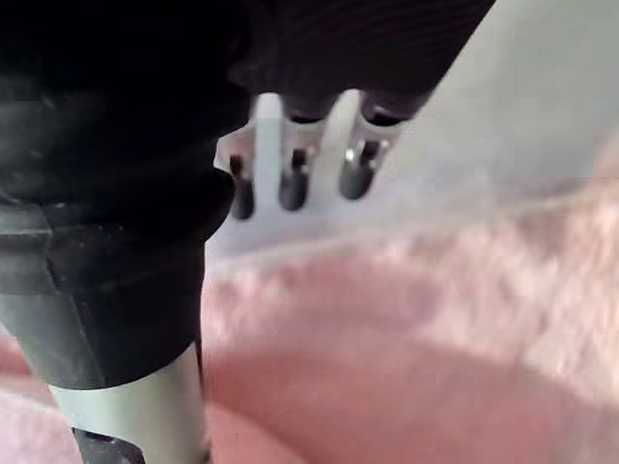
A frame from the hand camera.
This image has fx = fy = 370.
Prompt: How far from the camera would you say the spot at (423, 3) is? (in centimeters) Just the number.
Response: 7.5

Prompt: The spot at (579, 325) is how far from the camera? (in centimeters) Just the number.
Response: 25.4

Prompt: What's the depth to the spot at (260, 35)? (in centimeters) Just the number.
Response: 6.4

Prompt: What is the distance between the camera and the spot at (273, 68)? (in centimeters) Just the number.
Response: 8.2

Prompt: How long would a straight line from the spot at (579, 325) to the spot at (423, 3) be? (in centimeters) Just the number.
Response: 25.5

